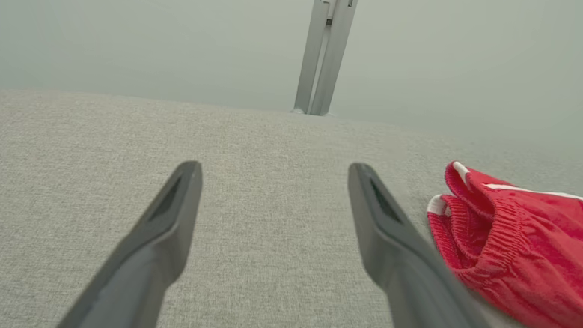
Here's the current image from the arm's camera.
Question: Note to self: check how much farther the spot at pixel (566,183) is from the camera than the spot at pixel (289,225).
a. 0.16 m b. 0.10 m
Answer: a

Question: Note to self: check how much farther the spot at pixel (240,147) is from the camera than the spot at pixel (31,289).
a. 0.23 m b. 0.33 m c. 0.17 m d. 0.12 m
Answer: c

Question: Note to self: check how much farther the spot at pixel (310,146) is from the camera than the spot at pixel (530,255).
a. 0.16 m b. 0.09 m
Answer: a

Question: How far does the spot at pixel (310,146) sit from the spot at pixel (240,147)?
a. 0.02 m b. 0.03 m c. 0.05 m d. 0.08 m
Answer: d

Question: How far is the spot at pixel (214,152) from me, looking through this camera?
a. 0.35 m b. 0.24 m c. 0.16 m
Answer: a

